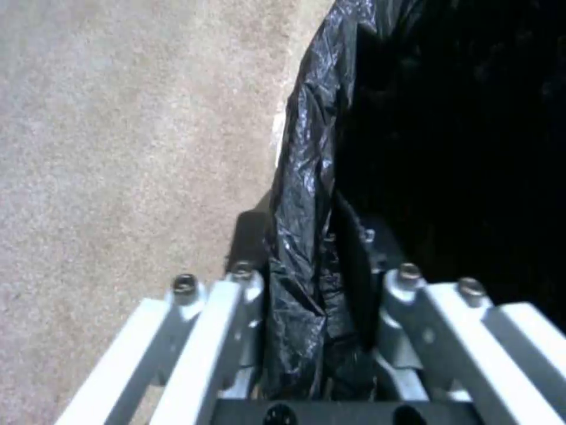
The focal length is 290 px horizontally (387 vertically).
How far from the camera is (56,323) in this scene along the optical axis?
281mm

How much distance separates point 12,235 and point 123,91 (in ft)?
0.538

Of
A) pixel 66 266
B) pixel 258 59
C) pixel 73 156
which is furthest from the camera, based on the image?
pixel 258 59

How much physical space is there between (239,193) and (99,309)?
173mm

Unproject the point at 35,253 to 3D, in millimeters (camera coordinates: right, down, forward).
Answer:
(-252, 31, 289)

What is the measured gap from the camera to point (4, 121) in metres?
0.313

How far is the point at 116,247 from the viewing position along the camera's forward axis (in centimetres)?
30.7

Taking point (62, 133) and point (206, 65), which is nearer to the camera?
point (62, 133)

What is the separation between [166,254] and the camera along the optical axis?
315 mm

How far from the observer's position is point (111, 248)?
30.6 centimetres

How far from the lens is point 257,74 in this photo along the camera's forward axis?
0.396 metres

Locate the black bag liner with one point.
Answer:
(307, 247)

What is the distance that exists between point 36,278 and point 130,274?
0.087 m

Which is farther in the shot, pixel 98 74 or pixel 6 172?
pixel 98 74

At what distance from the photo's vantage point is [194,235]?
12.85 inches

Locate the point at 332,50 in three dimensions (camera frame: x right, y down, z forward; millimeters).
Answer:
(20, -49, 114)

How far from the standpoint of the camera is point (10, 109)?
0.318 m

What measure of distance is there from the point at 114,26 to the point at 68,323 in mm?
280
